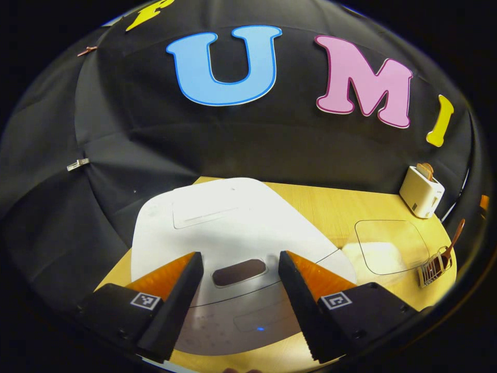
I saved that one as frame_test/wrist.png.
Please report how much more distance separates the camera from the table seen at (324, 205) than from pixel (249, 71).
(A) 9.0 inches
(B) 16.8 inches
A
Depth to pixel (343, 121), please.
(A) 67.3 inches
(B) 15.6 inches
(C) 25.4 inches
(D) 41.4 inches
B
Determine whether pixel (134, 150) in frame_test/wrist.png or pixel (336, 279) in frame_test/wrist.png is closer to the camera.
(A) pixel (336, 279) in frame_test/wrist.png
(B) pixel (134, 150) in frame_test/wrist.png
A
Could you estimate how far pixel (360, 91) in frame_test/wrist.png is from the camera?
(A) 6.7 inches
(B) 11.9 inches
B
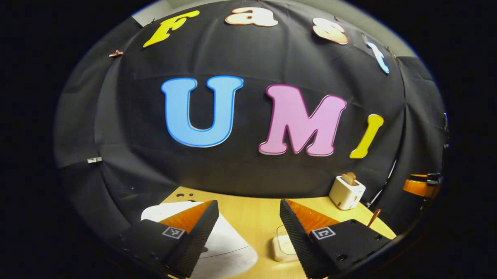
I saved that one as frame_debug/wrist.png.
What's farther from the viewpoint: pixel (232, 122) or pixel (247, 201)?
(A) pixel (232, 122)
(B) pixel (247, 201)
B
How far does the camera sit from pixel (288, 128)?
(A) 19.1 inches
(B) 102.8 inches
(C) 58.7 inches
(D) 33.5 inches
A
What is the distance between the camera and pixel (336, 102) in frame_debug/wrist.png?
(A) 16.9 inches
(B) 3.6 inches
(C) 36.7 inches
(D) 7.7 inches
A
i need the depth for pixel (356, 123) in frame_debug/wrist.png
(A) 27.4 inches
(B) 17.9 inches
B
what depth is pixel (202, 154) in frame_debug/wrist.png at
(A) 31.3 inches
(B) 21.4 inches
B
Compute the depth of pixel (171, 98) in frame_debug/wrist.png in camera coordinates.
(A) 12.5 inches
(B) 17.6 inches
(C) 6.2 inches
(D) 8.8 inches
B
